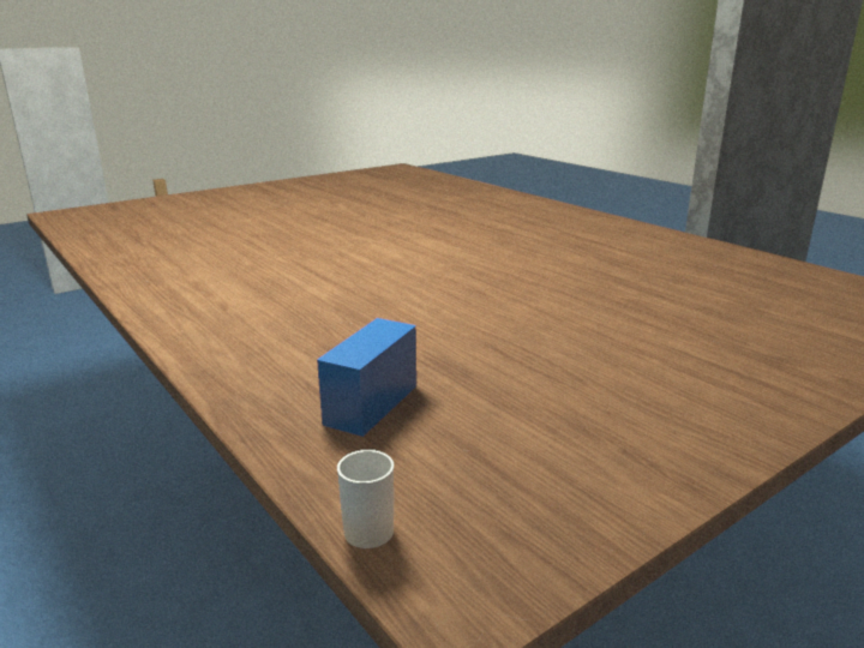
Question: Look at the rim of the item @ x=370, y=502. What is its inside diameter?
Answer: About 1.9 in.

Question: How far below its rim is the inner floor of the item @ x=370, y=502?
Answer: About 2.7 in.

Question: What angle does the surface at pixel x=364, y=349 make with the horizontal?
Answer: About 0 degrees.

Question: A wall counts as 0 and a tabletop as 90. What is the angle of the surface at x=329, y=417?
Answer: About 0 degrees.

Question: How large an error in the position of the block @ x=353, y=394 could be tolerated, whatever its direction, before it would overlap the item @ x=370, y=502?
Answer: About 5.5 in.

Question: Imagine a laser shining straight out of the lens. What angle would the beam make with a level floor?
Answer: About 23 degrees.

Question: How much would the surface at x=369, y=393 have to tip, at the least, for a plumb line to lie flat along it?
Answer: About 0 degrees.

